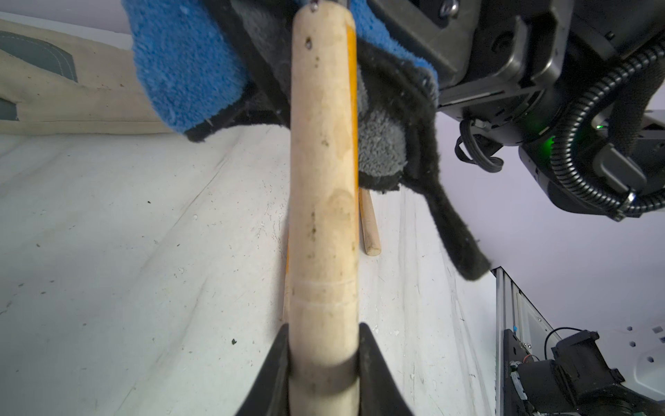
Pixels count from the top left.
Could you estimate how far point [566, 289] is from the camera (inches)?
23.8
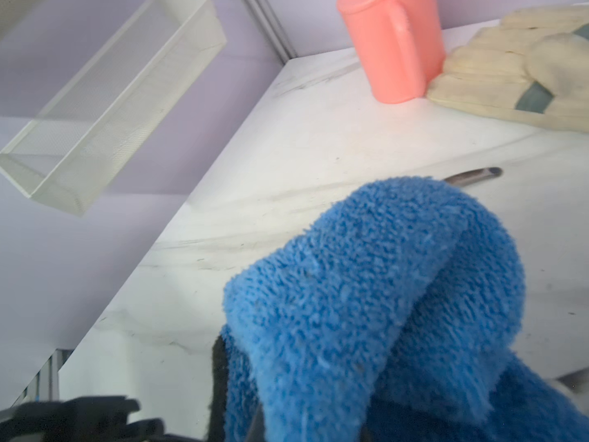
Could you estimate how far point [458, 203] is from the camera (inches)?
3.0
